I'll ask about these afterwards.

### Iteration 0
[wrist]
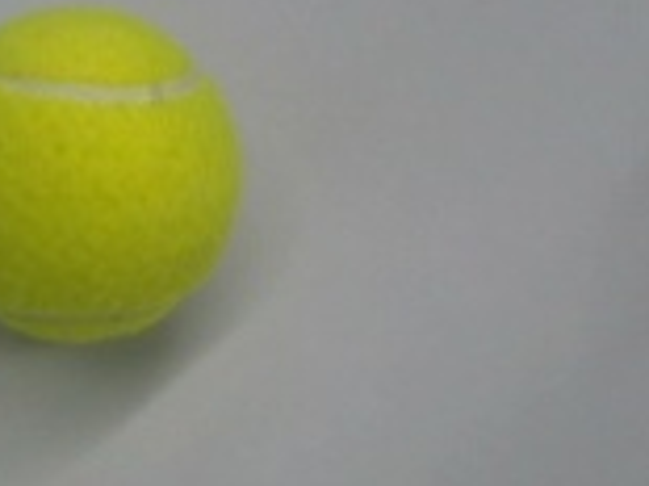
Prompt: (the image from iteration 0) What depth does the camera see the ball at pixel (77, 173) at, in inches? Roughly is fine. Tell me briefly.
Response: Maybe 6 in.


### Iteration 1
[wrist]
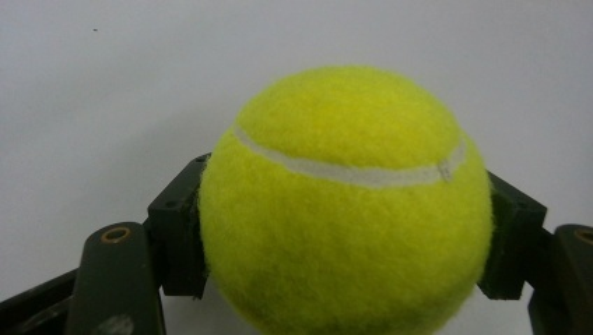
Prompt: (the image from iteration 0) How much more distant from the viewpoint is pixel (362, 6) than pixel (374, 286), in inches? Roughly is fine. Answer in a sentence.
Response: Pixel (362, 6) is farther by 2 in.


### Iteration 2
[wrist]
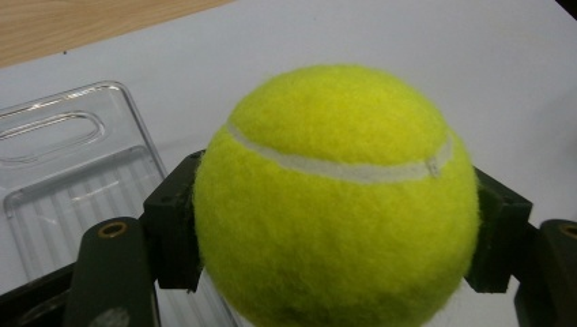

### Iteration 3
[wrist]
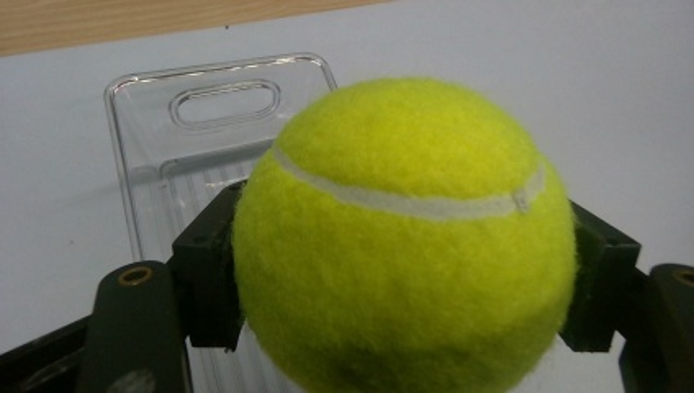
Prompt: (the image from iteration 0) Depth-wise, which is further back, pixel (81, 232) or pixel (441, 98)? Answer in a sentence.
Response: Pixel (441, 98) sits farther back.

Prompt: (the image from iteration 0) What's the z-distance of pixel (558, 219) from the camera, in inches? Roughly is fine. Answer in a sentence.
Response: I'd estimate 11 in.

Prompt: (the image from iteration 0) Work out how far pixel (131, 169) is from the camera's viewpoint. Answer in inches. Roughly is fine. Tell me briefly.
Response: About 6 in from the camera.

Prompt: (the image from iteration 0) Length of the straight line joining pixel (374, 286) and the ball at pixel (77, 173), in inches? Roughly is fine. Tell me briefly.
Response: Best guess: 4 in.

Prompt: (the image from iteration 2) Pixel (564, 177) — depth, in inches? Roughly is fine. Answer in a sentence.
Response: It's about 12 in away.

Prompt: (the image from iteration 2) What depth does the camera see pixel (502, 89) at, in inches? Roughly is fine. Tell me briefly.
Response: Roughly 13 in from the viewpoint.

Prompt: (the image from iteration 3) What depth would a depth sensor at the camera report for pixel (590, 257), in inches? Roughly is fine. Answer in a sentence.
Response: It's roughly 3 in from the lens.

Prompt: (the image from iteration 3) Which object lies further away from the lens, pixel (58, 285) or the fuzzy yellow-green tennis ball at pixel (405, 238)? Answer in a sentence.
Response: It's pixel (58, 285).

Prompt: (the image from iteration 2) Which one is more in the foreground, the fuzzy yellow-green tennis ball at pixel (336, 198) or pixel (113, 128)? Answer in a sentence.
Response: It's the fuzzy yellow-green tennis ball at pixel (336, 198).

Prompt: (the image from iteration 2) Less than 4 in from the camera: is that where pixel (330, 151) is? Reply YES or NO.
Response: YES

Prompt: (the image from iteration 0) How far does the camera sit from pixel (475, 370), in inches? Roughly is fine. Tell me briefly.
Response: Approximately 9 in.

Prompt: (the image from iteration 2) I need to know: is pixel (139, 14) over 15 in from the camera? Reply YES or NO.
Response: NO

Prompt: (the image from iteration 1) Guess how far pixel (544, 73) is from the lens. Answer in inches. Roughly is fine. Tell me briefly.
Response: 7 in, roughly.

